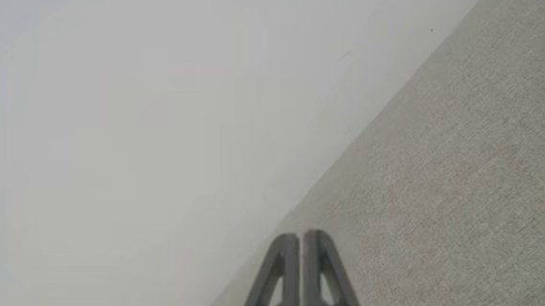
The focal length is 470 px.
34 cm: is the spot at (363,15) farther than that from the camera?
Yes
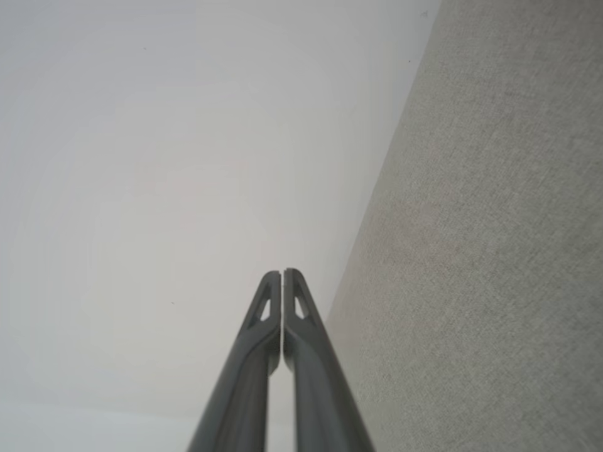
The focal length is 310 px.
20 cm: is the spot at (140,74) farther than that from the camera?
Yes
